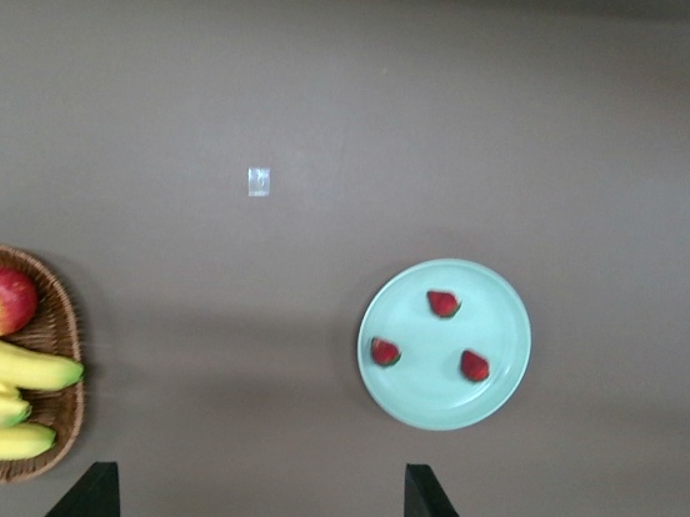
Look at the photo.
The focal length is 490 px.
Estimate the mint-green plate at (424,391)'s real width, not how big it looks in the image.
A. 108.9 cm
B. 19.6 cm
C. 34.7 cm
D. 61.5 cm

B

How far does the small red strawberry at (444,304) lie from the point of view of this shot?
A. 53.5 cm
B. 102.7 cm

A

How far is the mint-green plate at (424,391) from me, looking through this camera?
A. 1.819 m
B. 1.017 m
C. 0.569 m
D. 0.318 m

C

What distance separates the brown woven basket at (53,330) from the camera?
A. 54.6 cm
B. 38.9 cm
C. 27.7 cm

A

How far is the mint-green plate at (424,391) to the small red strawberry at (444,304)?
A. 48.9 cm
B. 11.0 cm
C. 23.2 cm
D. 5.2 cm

B

